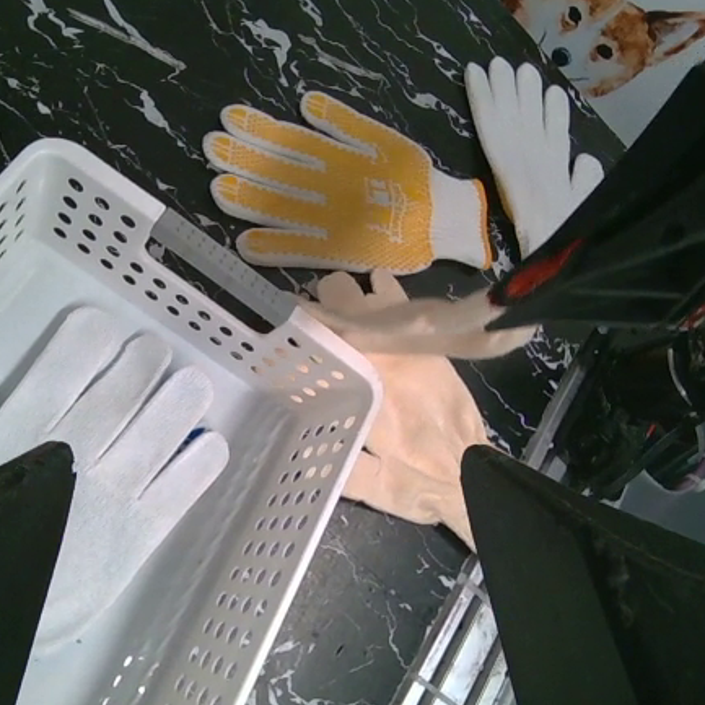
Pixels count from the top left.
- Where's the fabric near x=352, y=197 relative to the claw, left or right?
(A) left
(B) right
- (B)
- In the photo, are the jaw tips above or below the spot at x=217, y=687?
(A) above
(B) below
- (A)
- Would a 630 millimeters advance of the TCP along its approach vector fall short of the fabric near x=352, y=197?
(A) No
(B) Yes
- (A)
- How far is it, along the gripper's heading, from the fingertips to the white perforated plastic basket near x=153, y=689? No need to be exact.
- 6 millimeters
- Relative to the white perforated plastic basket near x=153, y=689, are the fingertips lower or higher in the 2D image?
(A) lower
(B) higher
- (B)
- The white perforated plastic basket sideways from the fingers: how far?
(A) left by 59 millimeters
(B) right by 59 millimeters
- (A)
